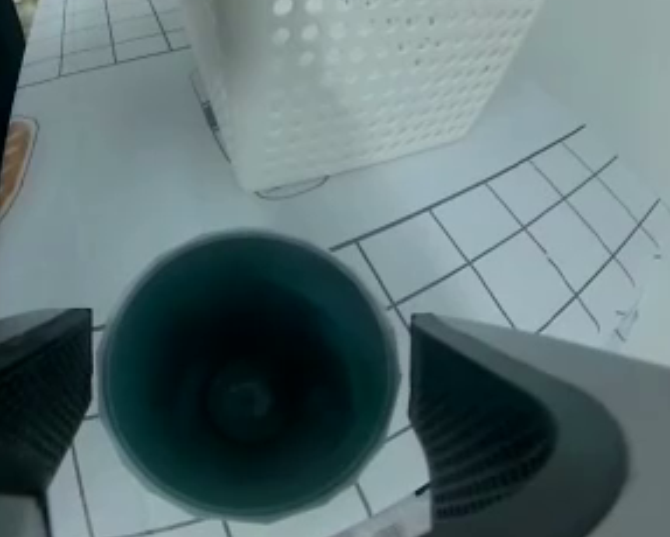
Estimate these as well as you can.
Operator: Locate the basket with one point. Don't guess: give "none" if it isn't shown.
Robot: [356, 8]
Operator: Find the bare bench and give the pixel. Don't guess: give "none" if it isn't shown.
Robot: none
